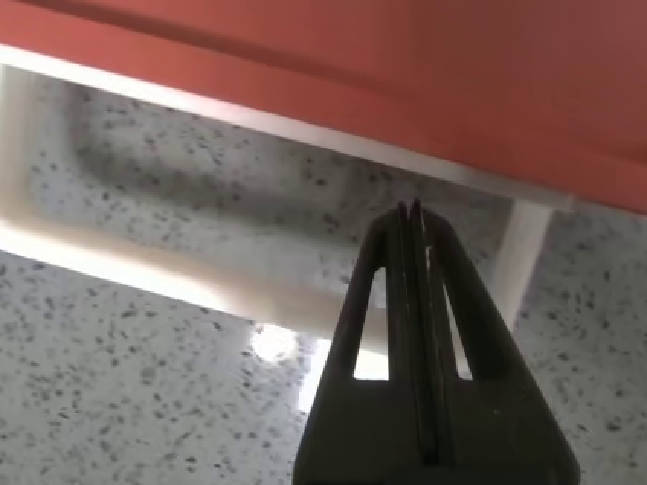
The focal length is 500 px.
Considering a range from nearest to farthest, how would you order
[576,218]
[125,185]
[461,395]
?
[461,395] < [576,218] < [125,185]

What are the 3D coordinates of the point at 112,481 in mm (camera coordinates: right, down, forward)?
(-82, 93, 199)

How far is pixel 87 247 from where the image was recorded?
5.42 inches

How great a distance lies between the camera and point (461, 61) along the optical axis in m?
0.086

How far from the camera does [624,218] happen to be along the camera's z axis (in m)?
0.156

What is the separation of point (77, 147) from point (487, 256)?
0.478 ft

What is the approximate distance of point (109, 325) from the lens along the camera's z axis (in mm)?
188

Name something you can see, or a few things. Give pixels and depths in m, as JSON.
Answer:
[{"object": "handle", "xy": [83, 249], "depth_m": 0.137}, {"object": "drawer", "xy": [420, 43], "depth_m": 0.087}]

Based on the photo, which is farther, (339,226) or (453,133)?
(339,226)

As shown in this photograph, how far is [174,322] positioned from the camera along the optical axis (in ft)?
0.605

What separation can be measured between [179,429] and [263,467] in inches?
1.37

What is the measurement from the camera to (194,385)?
7.38 inches

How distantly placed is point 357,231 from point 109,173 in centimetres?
8.8

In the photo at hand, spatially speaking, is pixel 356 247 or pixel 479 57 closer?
pixel 479 57

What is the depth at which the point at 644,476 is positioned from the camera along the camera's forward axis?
0.554 feet

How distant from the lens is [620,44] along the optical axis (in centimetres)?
8.2

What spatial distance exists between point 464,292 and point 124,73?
8.1 centimetres

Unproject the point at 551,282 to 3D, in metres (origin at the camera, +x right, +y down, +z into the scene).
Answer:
(0.078, 0.014, 0.163)
